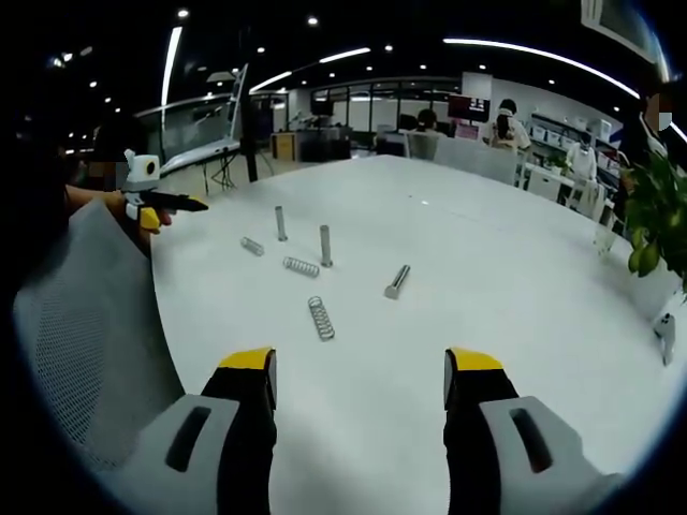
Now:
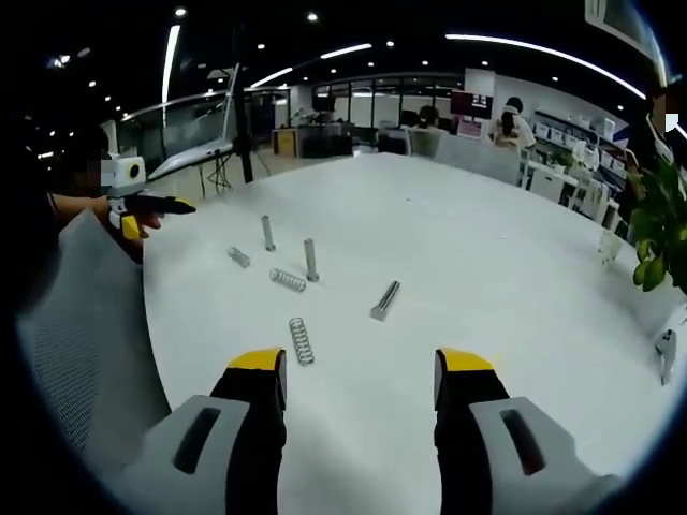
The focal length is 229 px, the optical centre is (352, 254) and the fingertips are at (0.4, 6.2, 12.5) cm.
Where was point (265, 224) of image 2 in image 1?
[278, 215]
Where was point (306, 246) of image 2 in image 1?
[322, 233]
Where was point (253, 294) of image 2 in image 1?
[267, 282]
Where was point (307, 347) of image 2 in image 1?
[327, 323]
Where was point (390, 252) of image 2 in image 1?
[397, 241]
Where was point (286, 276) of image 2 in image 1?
[299, 263]
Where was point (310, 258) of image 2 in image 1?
[325, 245]
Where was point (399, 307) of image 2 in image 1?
[410, 287]
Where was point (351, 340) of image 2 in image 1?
[367, 317]
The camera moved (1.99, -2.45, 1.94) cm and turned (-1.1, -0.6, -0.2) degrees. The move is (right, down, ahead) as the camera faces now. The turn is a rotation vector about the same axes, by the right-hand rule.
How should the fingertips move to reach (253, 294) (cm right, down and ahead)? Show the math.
In image 1: (267, 282)
Lens distortion: too large to triangulate
Depth by eye ≈ 27.4 cm
Right of the camera ≈ -12.8 cm
Down from the camera ≈ 5.2 cm
Offset = (right, down, depth) - fingertips = (-12.8, 5.2, 27.4) - (0.4, 6.2, 12.5) = (-13.2, -1.0, 14.9) cm
Between the fingers? no
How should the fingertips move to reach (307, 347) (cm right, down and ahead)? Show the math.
In image 1: (327, 323)
Lens distortion: too large to triangulate
Depth by eye ≈ 21.1 cm
Right of the camera ≈ -4.5 cm
Down from the camera ≈ 9.2 cm
Offset = (right, down, depth) - fingertips = (-4.5, 9.2, 21.1) - (0.4, 6.2, 12.5) = (-4.9, 3.0, 8.6) cm
Between the fingers? no
